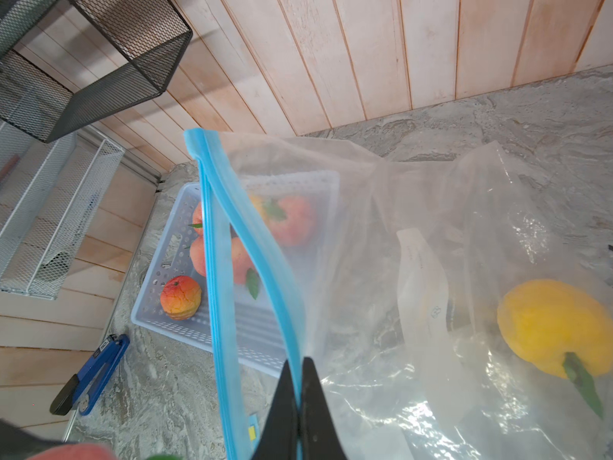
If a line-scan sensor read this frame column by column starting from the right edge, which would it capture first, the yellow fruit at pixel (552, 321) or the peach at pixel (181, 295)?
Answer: the yellow fruit
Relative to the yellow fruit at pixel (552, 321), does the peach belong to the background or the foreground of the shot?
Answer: the background
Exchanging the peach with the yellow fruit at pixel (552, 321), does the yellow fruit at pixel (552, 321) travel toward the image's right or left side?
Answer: left
